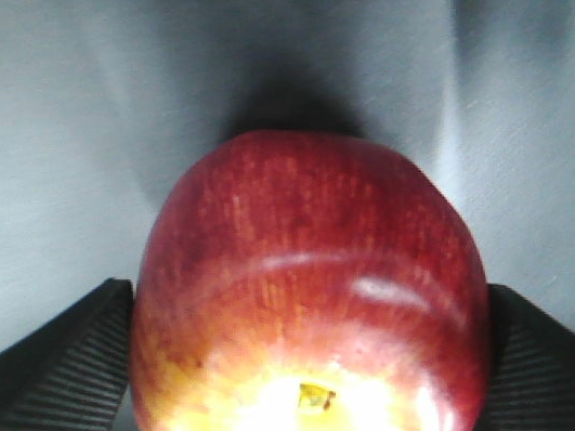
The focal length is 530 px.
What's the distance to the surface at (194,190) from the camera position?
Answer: 10.3 cm
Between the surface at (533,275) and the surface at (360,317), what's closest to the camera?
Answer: the surface at (360,317)
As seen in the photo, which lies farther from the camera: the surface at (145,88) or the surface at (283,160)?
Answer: the surface at (145,88)
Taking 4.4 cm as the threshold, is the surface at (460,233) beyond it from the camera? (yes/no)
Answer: yes
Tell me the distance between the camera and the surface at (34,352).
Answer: 8.8 cm
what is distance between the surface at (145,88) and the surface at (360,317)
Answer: 8.8 cm
